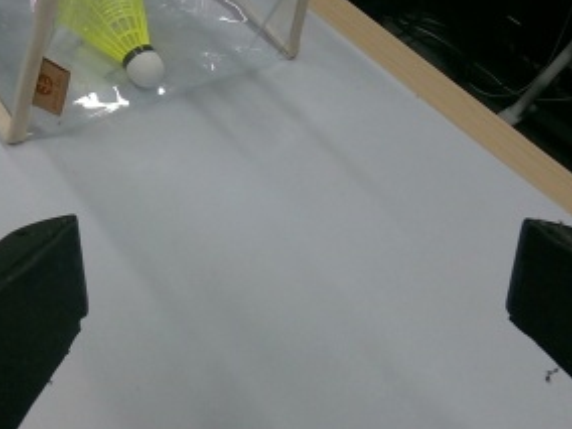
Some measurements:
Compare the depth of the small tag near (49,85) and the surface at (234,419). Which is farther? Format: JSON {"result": "small tag near (49,85)"}
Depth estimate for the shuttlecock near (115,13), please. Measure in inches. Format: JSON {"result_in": 11.9}
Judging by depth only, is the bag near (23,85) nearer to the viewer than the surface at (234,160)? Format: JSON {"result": true}
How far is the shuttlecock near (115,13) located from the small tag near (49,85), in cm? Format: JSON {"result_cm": 8.8}
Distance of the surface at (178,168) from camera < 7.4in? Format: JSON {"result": false}
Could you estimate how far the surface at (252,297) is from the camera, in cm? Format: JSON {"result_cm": 25.1}
